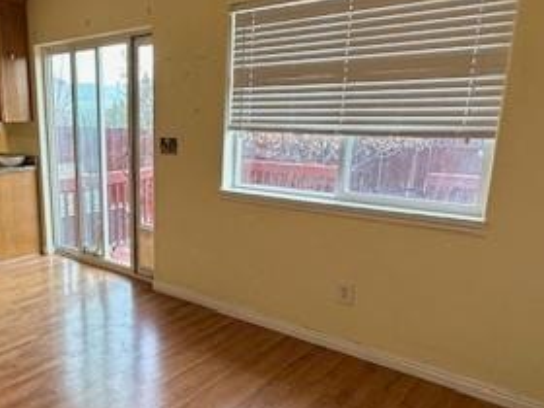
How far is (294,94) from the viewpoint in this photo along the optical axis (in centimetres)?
308

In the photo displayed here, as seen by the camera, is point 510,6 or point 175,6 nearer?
point 510,6

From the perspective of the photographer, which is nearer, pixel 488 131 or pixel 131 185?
pixel 488 131

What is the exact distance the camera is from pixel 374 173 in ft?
9.82

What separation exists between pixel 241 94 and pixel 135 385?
74.0 inches

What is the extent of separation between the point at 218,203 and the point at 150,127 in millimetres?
935

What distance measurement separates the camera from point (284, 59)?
3.08 m

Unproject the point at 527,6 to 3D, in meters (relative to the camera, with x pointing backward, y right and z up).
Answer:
(-2.48, 0.98, 0.80)

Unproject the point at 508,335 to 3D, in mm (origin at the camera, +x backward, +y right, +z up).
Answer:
(-2682, 1036, -626)

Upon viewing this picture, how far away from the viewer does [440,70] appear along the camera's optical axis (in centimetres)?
268

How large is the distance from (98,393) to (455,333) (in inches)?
71.5

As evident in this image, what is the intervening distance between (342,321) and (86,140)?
274cm

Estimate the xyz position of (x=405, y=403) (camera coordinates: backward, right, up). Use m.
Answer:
(-2.61, 0.59, -0.97)

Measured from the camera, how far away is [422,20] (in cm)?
269

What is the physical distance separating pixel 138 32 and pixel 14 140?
1926mm

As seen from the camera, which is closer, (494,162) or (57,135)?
(494,162)

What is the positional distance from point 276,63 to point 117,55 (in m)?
1.54

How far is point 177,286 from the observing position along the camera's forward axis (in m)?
3.73

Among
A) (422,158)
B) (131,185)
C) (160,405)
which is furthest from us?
(131,185)

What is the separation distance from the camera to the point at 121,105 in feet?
13.1

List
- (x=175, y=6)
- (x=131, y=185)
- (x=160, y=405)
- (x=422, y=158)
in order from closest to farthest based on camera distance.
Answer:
(x=160, y=405), (x=422, y=158), (x=175, y=6), (x=131, y=185)

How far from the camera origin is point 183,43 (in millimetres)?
3360

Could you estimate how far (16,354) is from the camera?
259cm
